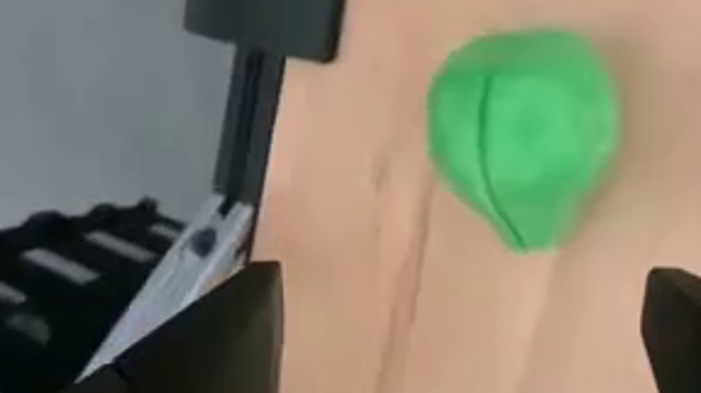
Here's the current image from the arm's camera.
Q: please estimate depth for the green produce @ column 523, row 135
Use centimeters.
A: It's roughly 18.6 centimeters from the lens.
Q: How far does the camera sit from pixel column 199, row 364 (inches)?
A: 3.0 inches.
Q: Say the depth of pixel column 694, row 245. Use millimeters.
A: 212 millimeters or so.
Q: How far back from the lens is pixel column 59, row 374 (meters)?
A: That's 0.324 meters.
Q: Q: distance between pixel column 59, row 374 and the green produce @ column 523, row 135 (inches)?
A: About 8.9 inches, straight-line.
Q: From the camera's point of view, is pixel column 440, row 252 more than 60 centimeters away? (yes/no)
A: no
